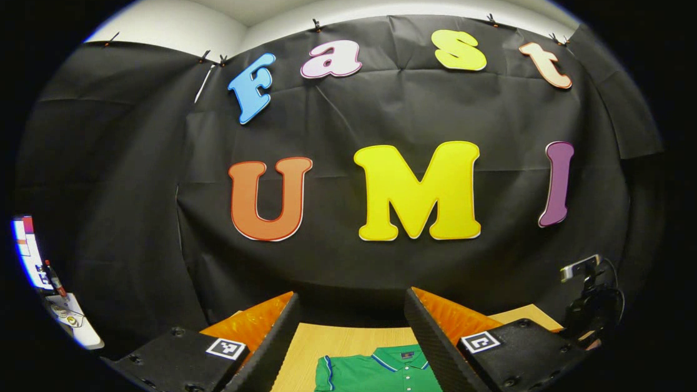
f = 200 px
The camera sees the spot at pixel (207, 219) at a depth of 0.584 metres.
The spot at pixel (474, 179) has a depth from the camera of 0.434 metres.
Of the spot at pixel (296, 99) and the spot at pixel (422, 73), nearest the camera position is the spot at pixel (422, 73).
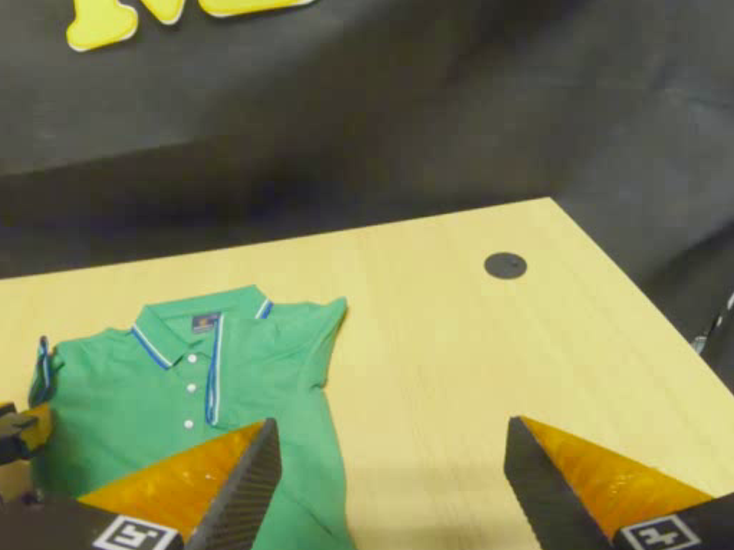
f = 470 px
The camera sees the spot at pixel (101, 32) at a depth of 0.450 metres.
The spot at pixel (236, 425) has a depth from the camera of 0.391 metres.
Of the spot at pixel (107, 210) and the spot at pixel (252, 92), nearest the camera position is the spot at pixel (252, 92).
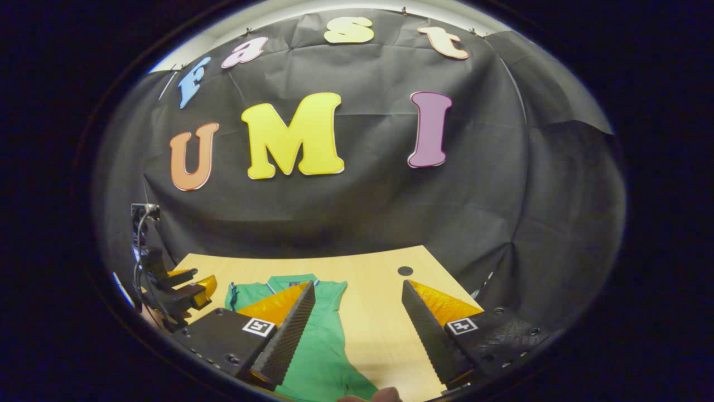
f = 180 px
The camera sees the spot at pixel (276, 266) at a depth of 0.616 metres.
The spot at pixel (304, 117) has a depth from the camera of 0.479 metres.
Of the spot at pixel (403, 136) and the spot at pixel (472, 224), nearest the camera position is the spot at pixel (403, 136).
